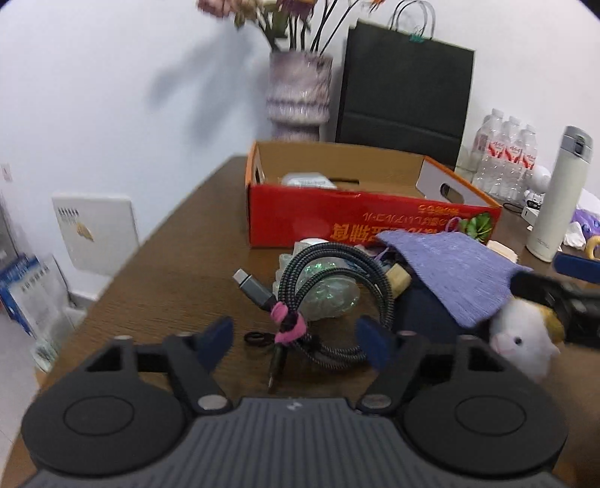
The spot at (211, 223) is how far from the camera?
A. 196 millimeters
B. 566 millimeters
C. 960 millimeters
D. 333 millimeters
D.
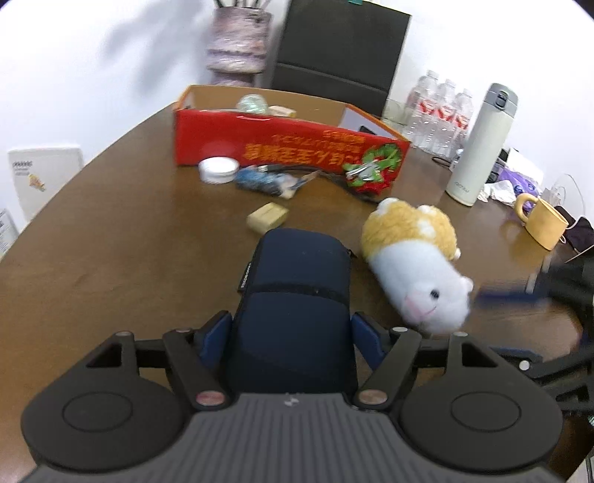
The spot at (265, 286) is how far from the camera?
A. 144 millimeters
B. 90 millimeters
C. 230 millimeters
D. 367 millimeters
A.
